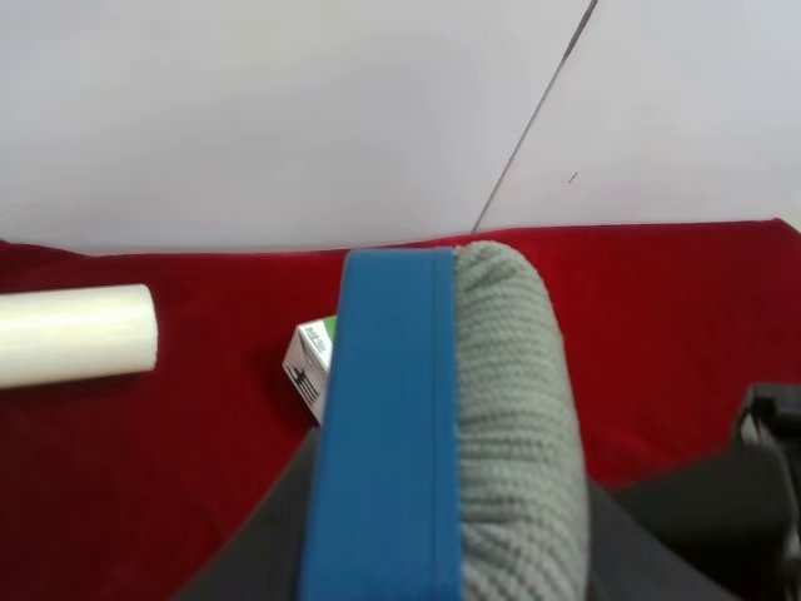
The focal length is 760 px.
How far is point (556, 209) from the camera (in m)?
0.695
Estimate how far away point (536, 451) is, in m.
0.083
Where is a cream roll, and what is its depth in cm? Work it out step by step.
Pixel: (75, 336)
Edges: (73, 290), (80, 378)
Apparent size = sqrt((80 - 73)^2 + (378 - 290)^2) = 88 px
True size: about 4.8 cm
Distance from the camera = focal length * true size / apparent size = 760 * 4.8 / 88 = 41.5 cm
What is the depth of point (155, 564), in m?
0.371
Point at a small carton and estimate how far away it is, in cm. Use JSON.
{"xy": [311, 366], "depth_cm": 45.6}
